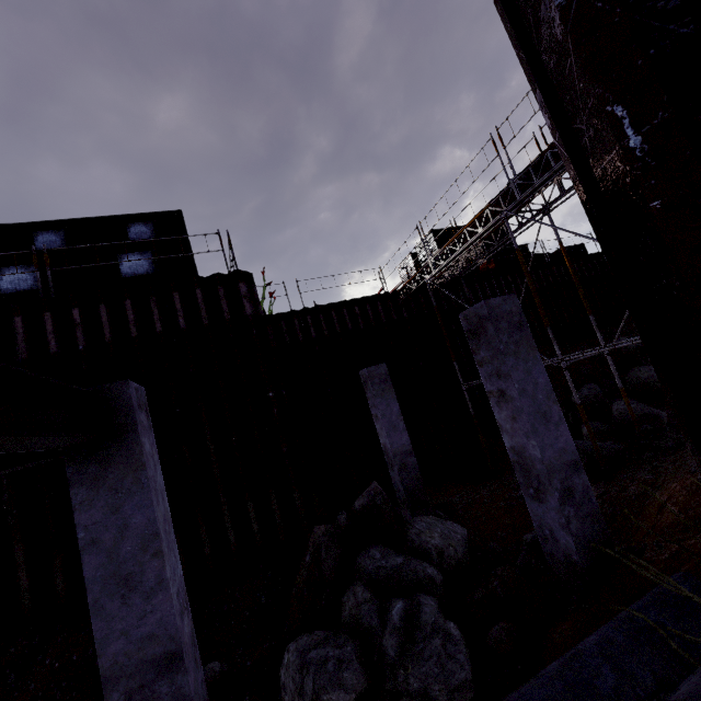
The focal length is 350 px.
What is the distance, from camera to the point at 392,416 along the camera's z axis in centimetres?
944

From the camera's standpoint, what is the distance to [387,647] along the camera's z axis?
4234mm

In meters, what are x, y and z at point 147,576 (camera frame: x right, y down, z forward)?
(-1.79, 2.00, 3.10)

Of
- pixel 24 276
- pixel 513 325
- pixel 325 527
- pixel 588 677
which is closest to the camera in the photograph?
pixel 588 677

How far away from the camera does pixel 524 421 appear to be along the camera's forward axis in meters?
4.71

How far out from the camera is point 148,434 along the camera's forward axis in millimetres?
3658

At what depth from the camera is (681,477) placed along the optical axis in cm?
555

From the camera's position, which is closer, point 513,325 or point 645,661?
point 645,661

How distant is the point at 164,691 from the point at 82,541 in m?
1.43

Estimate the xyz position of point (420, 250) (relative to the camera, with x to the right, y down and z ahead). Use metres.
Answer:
(4.87, -7.01, 24.53)

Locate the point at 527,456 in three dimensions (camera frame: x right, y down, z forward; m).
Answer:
(2.42, 1.45, 4.80)

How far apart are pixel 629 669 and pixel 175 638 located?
12.4 feet

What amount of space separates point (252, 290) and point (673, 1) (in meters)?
8.89

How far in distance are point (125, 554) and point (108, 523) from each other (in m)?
0.31

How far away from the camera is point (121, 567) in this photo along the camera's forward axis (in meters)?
3.06

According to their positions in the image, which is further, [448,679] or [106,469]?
[448,679]

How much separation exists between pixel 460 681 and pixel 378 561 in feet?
6.23

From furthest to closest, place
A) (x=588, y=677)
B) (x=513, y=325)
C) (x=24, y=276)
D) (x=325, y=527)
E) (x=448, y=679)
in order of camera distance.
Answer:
(x=24, y=276)
(x=325, y=527)
(x=513, y=325)
(x=448, y=679)
(x=588, y=677)

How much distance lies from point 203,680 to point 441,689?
8.21 ft

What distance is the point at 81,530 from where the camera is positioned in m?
3.04

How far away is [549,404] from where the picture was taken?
15.8 feet

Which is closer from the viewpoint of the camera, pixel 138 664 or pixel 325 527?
pixel 138 664

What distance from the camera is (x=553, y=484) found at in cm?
453
